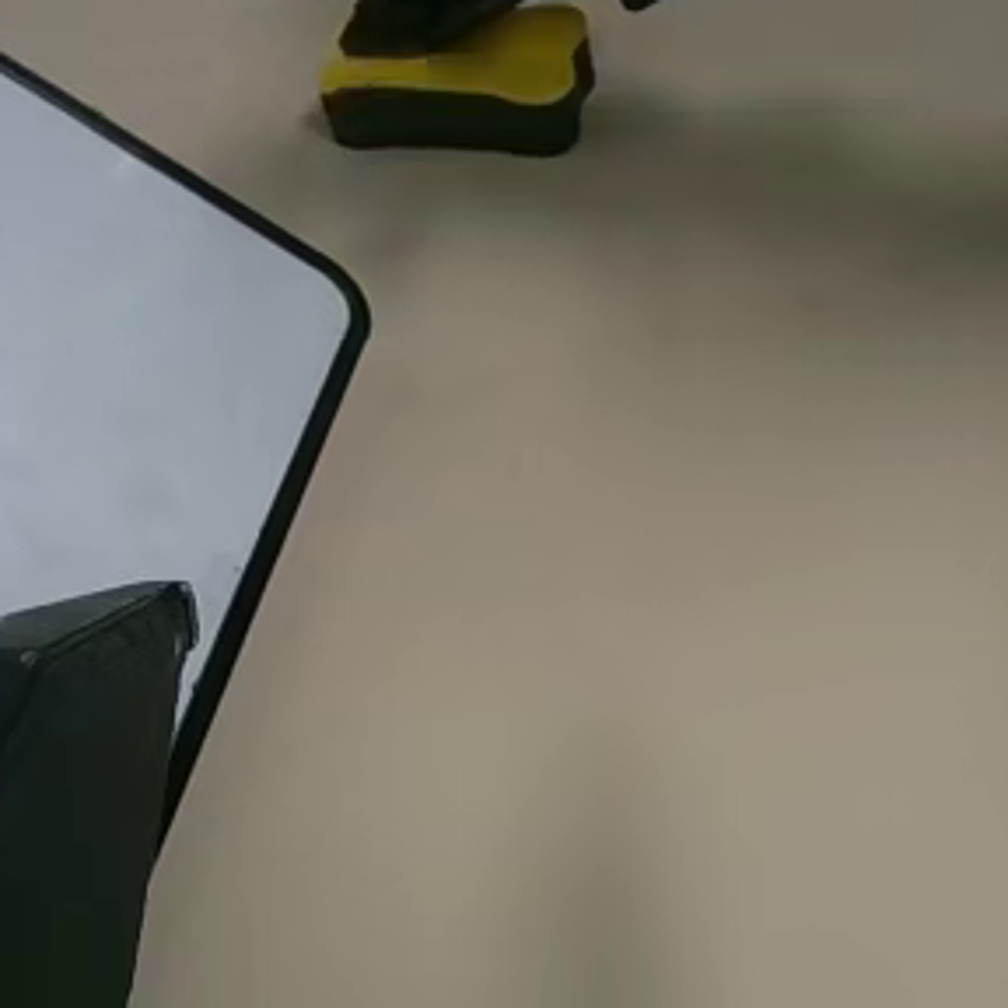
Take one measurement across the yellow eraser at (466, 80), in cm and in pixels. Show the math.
True size ≈ 7.0 cm
Edges: (320, 80), (589, 80)
Apparent size = 589 - 320 = 269 px
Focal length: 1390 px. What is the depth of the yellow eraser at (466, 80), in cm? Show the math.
Depth = focal length × true size / apparent size = 1390 × 7.0 / 269 = 36.2 cm
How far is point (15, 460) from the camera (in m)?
0.214
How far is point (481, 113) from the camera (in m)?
0.347
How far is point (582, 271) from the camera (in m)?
0.321
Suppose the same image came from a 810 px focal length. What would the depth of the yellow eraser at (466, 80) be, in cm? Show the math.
Depth = focal length × true size / apparent size = 810 × 7.0 / 269 = 21.1 cm
